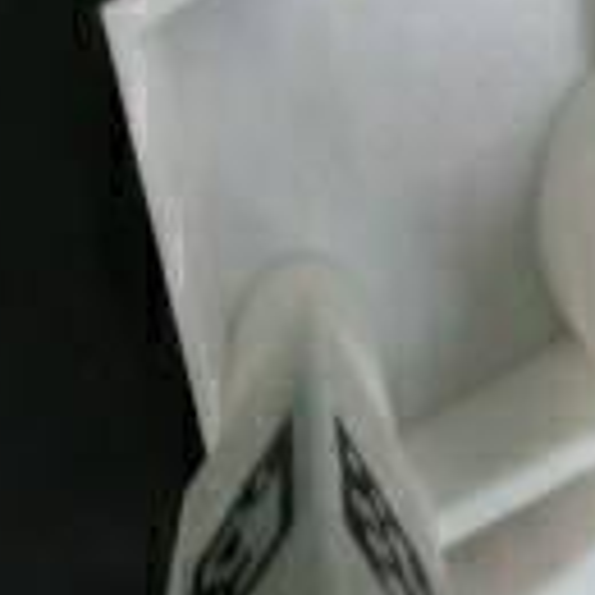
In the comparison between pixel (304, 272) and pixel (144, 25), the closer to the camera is pixel (144, 25).
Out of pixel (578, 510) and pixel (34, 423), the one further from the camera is pixel (34, 423).
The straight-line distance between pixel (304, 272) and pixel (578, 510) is 5.7 cm.
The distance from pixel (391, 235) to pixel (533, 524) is 4.2 cm.
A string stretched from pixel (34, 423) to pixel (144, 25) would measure 6.3 cm.
